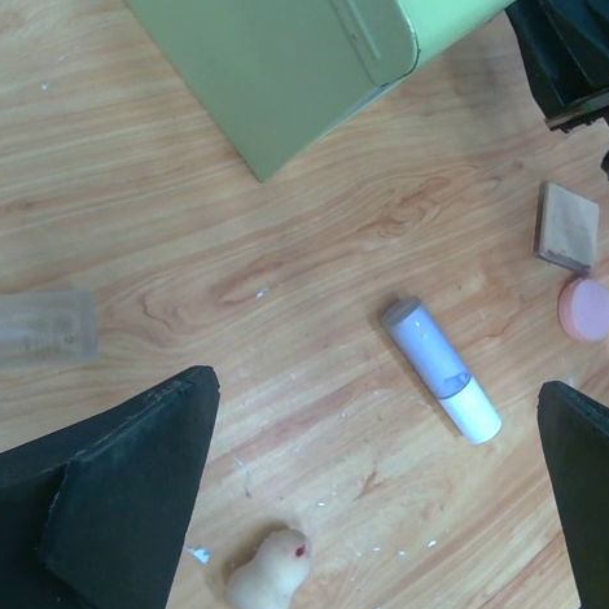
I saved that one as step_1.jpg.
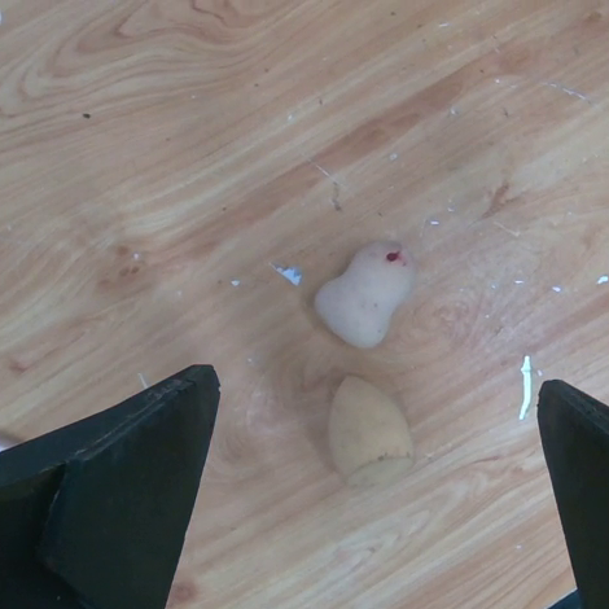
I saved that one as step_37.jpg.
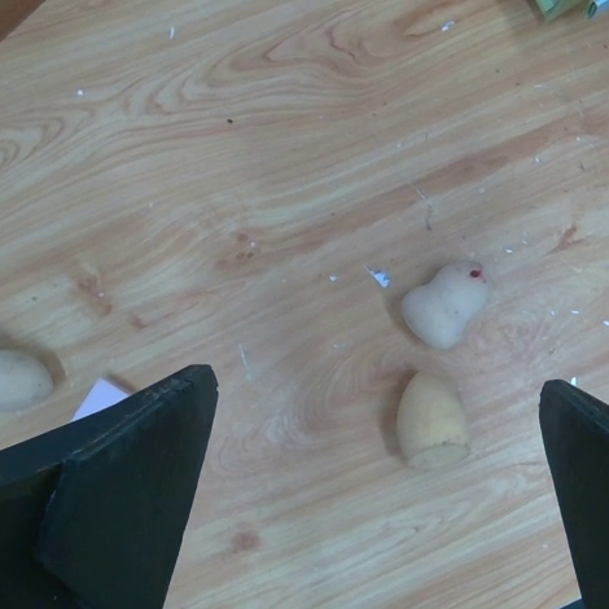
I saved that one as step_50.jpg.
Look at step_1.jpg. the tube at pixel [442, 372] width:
3.2 cm
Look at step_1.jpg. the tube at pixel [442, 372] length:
12.1 cm
